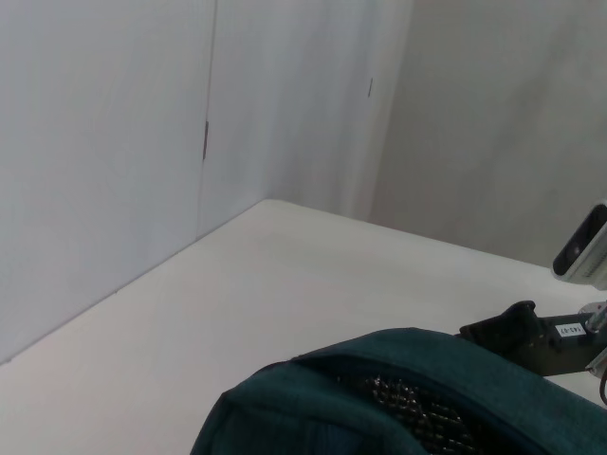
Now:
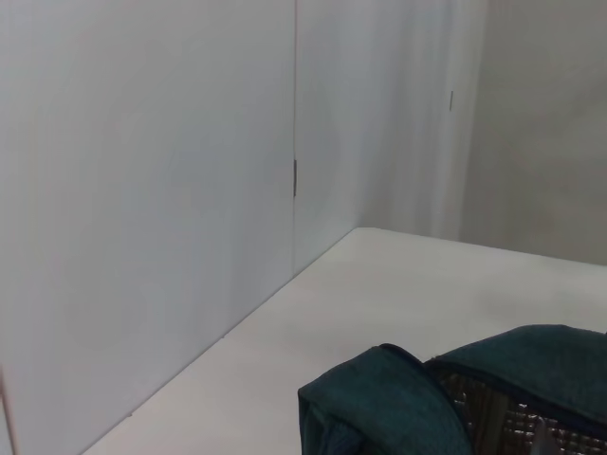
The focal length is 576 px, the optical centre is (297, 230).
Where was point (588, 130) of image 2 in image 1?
[493, 130]
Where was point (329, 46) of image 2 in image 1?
[249, 13]
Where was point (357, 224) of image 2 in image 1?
[266, 195]
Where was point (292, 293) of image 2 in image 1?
[193, 256]
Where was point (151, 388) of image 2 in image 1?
[33, 336]
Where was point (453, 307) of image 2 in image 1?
[347, 280]
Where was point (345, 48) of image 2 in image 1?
[266, 17]
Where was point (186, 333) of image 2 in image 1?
[75, 284]
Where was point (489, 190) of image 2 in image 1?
[399, 178]
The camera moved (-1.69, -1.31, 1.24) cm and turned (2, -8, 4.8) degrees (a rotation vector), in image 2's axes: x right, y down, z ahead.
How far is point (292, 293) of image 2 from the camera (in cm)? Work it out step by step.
Same point in image 1: (193, 256)
Lens distortion: small
Corrected for the turn = (193, 256) rotated by (-2, 8, -4.8) degrees = (278, 281)
Shift in x = 278 - 292 = -14 px
Pixels from centre = 278 - 297 = -19 px
Depth = (focal length * move right - pixels from centre * move ahead) / shift = (576 * (-1.69) - (-19) * 1.24) / (-14) = (-973.44 - (-23.56)) / (-14) = -949.88 / (-14) = 67.8 cm
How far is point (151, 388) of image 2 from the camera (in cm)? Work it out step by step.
Same point in image 1: (33, 336)
Lens distortion: small
Corrected for the turn = (33, 336) rotated by (-2, 8, -4.8) degrees = (133, 369)
Shift in y = 369 - 388 = -19 px
Pixels from centre = 369 - 230 = 139 px
Depth = (focal length * move down - pixels from centre * move ahead) / shift = (576 * (-1.31) - 139 * 1.24) / (-19) = (-754.56 - 172.36) / (-19) = -926.92 / (-19) = 48.8 cm
